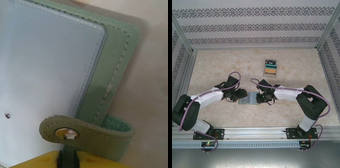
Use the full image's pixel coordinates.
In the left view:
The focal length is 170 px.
Sideways, where's the card holder seen at 115,67 compared to the fingertips? Give it in cm. Answer in JSON. Use signs: + is right.
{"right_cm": 2.0}

What's the depth to the card holder seen at 115,67? Give it in cm. Answer in JSON.
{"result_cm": 7.5}

